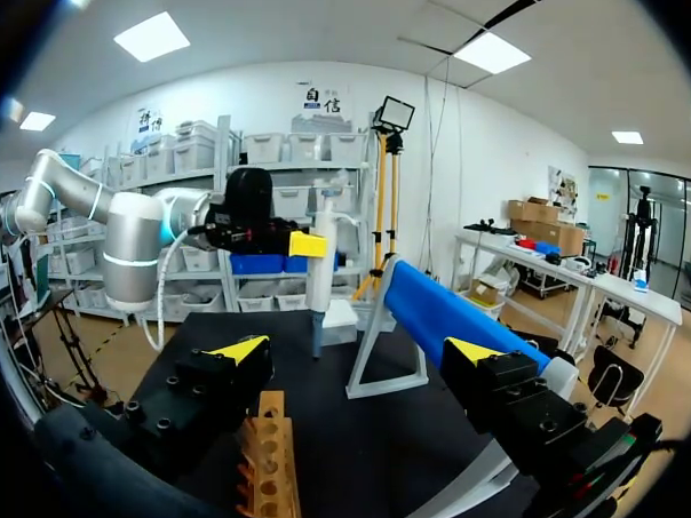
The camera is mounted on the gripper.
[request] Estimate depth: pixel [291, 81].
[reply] 193 cm
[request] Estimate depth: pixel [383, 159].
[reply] 167 cm
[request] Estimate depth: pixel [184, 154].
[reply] 150 cm
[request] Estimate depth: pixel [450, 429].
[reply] 30 cm
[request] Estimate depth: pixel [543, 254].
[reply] 141 cm
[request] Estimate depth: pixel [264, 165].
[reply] 162 cm
